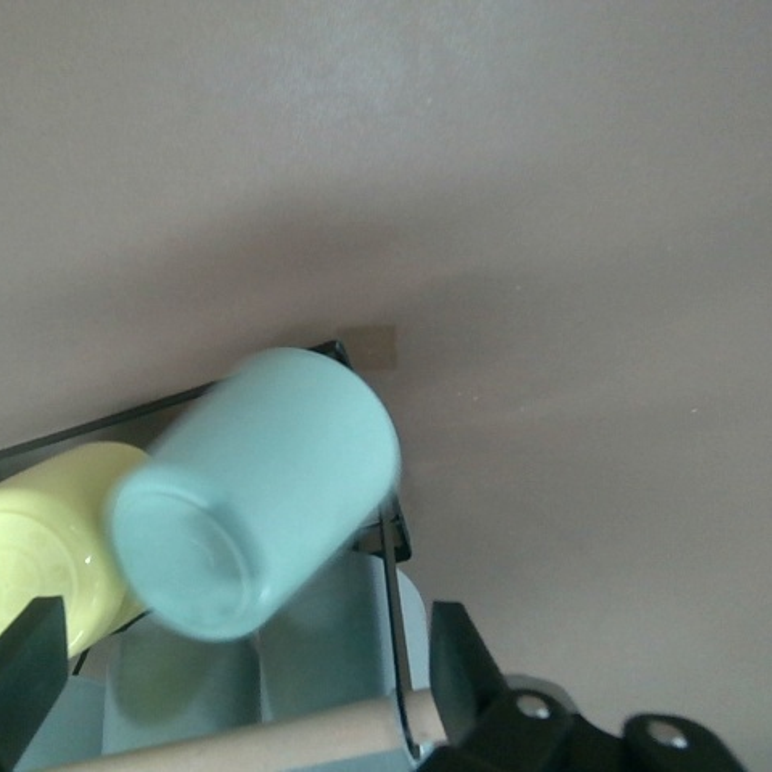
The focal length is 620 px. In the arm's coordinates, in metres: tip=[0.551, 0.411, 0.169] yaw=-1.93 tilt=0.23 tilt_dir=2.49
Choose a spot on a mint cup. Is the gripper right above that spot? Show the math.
Mint cup: pixel (251, 492)
Spot straight below the gripper: (260, 581)
Error right in the picture ≈ -0.004 m
Error up in the picture ≈ 0.021 m
Picture right, in the arm's axes = (cos(yaw), sin(yaw)) = (cos(-1.93), sin(-1.93)) = (-0.352, -0.936)
Picture up, in the arm's axes = (-sin(yaw), cos(yaw)) = (0.936, -0.352)
Move = error right * picture right + error up * picture up = -0.004 * (-0.352, -0.936) + 0.021 * (0.936, -0.352) = (0.021, -0.004) m
Target = tip + move = (0.551, 0.411) + (0.021, -0.004) = (0.572, 0.407) m
Distance to move = sqrt(0.021^2 + (-0.004)^2) = 0.021 m
Lined up (within 0.02 m)? 0.021 >= 0.02, so no
